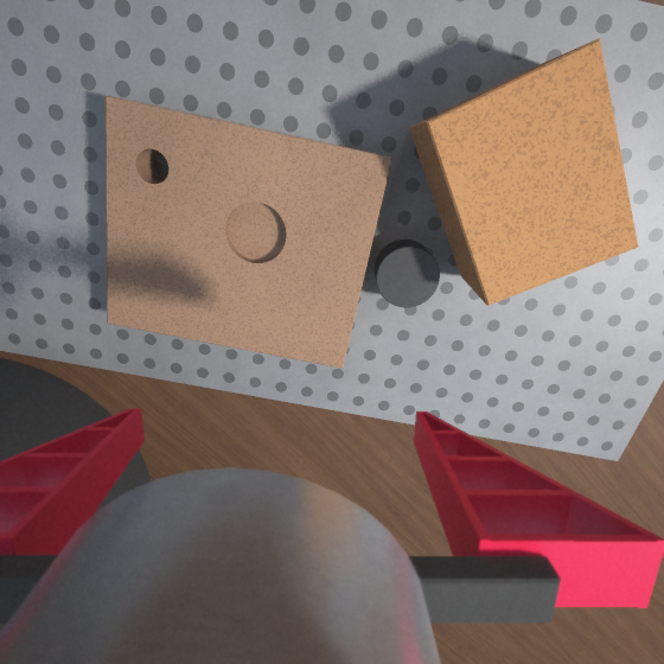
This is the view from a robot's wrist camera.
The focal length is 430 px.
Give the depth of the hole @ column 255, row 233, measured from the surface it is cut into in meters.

0.006 m

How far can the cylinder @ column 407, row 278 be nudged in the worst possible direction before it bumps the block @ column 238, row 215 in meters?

0.006 m

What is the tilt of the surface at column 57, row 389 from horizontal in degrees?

85 deg

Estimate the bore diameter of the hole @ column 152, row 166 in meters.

0.016 m

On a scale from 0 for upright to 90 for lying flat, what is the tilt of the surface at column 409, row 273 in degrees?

90 deg

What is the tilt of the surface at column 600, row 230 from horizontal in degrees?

0 deg

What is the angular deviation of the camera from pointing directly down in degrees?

23 deg

